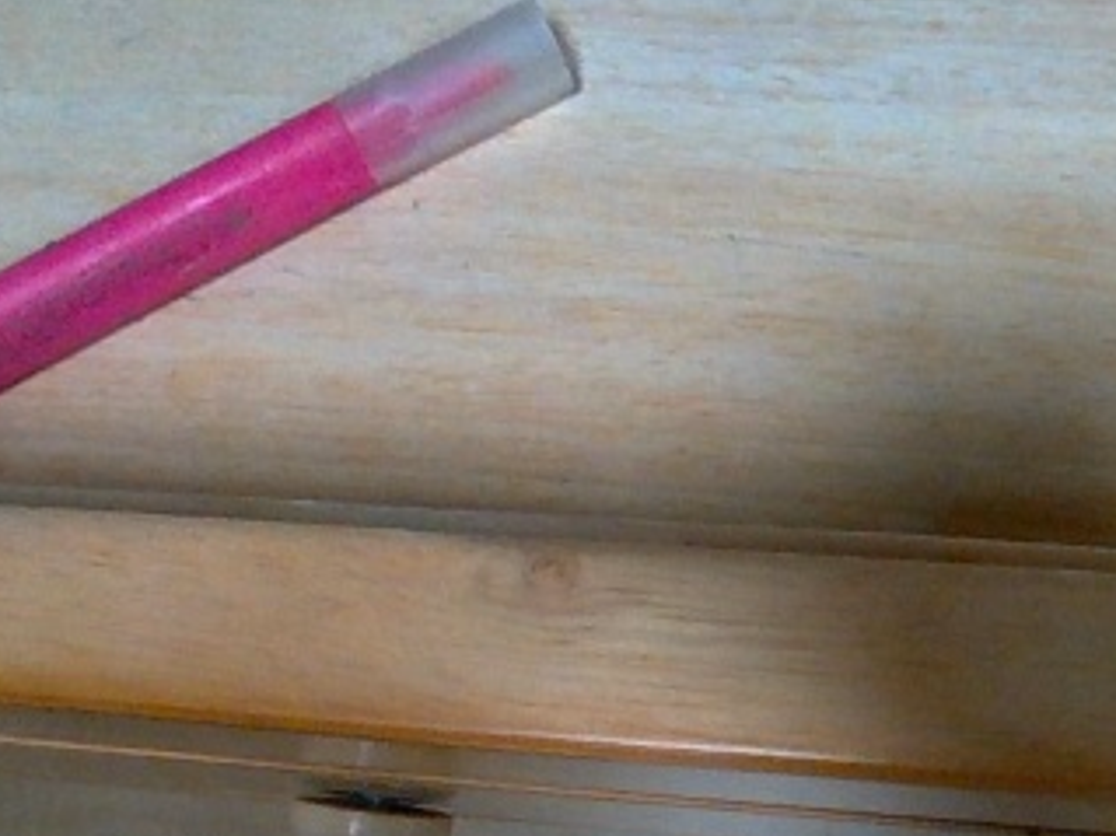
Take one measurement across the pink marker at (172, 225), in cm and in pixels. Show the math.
Actual size ≈ 1.5 cm
Edges: (155, 193), (202, 283)
Apparent size = sqrt((202 - 155)^2 + (283 - 193)^2) = 102 px
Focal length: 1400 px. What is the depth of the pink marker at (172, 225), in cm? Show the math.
Depth = focal length * actual size / apparent size = 1400 * 1.5 / 102 = 20.6 cm
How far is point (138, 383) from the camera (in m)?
0.209
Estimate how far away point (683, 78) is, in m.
0.214
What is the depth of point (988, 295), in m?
0.201
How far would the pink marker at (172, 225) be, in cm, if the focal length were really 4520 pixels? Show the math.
Depth = focal length * actual size / apparent size = 4520 * 1.5 / 102 = 66.5 cm
